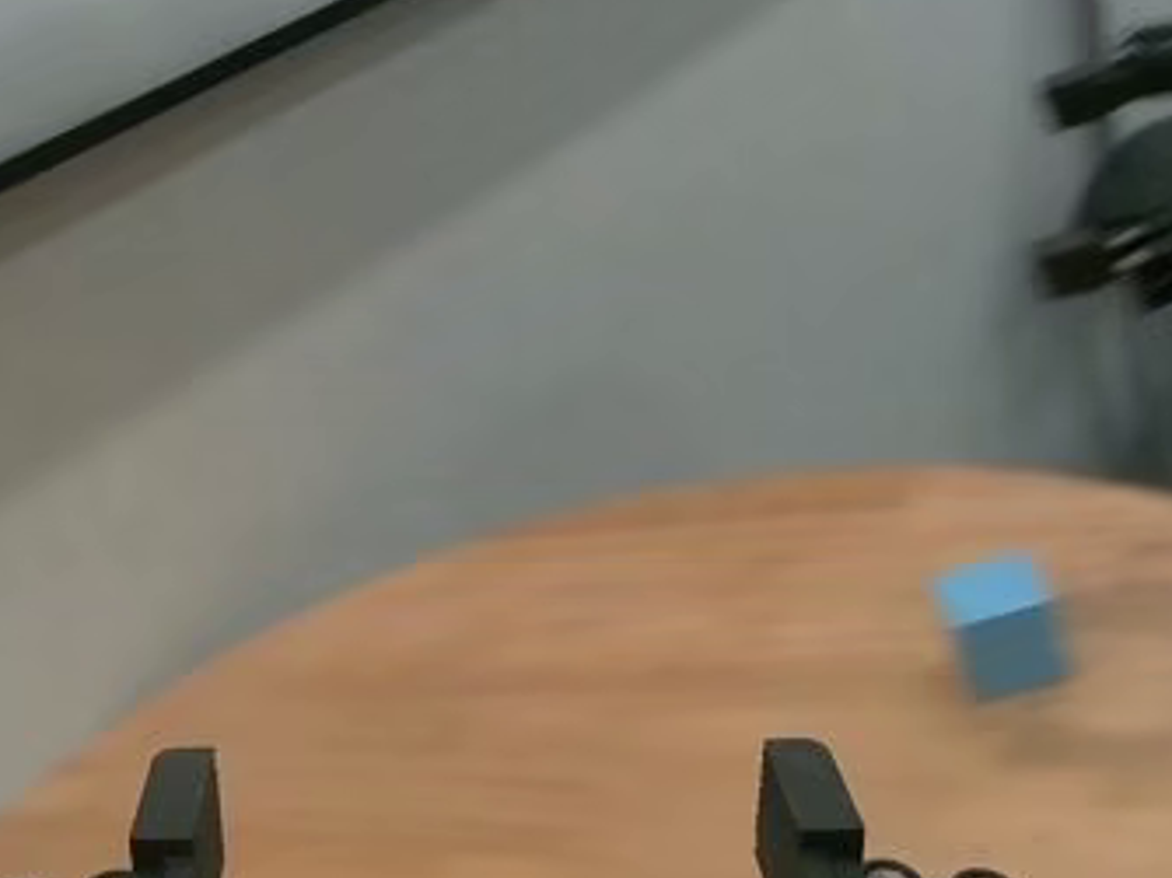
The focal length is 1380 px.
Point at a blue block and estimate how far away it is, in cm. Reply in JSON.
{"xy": [1002, 627], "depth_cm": 41.5}
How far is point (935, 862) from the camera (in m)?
0.377
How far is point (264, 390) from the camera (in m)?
0.695
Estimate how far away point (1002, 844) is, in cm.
37.3
